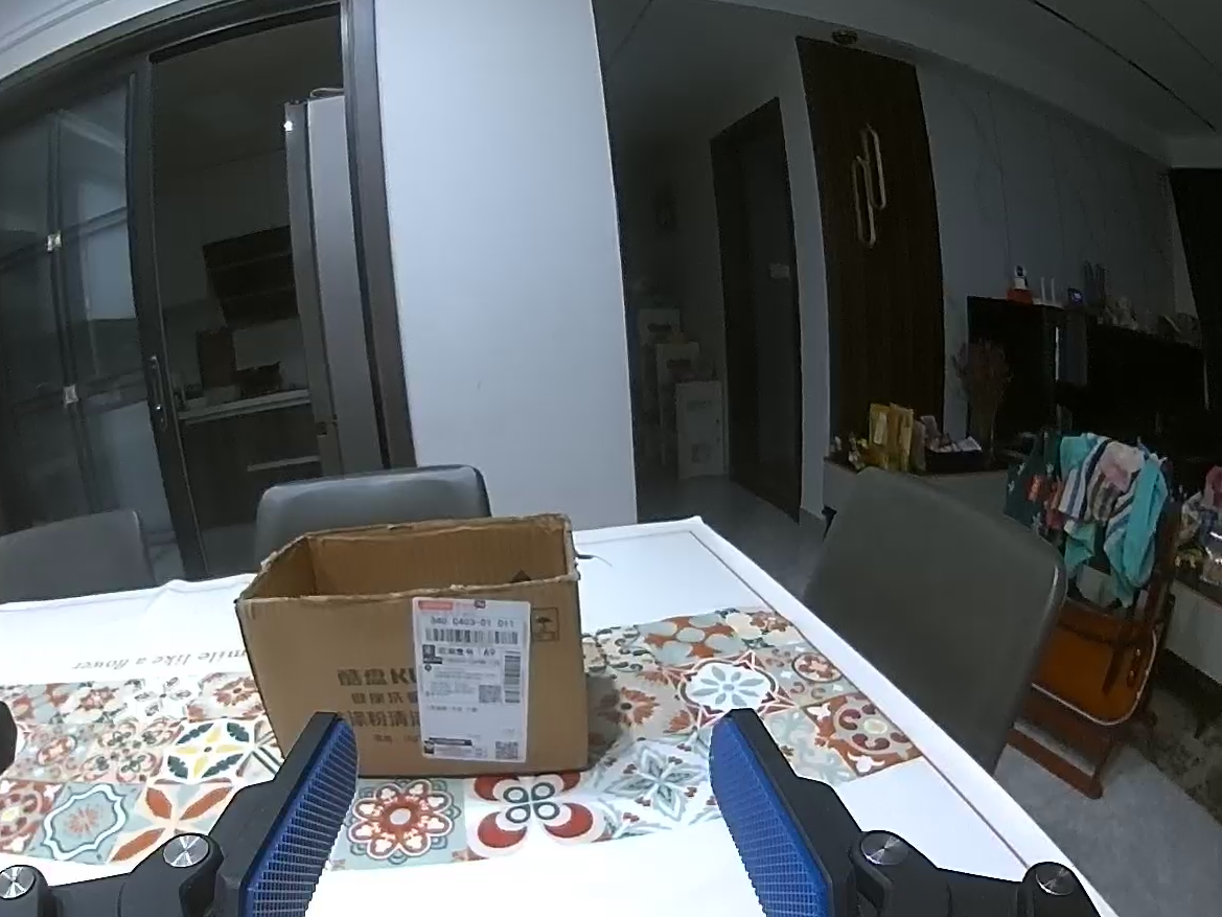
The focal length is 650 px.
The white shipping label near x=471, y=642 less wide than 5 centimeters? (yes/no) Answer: No.
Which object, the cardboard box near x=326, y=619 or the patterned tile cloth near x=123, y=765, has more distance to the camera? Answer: patterned tile cloth
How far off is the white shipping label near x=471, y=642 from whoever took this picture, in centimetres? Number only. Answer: 40.4
